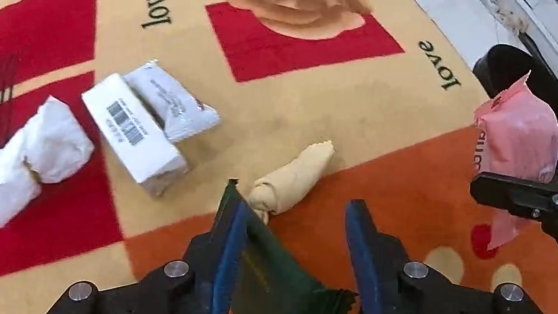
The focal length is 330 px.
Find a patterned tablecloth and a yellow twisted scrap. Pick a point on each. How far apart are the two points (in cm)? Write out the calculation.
Patterned tablecloth: pixel (300, 38), depth ≈ 26.3 cm
Yellow twisted scrap: pixel (294, 179), depth ≈ 18.0 cm
Gap in the image plane ≈ 10.3 cm
Depth gap = 26.3 - 18.0 = 8.3 cm
Straight-line distance = sqrt(gap in the image plane^2 + depth gap^2) = sqrt(10.3^2 + 8.3^2) = 13.2 cm
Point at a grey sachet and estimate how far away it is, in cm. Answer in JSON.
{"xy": [172, 102], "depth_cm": 17.2}
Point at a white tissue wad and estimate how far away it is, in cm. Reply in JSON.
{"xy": [33, 155], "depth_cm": 13.4}
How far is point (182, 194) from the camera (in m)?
0.179
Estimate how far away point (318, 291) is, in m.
0.100
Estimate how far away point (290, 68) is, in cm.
24.4
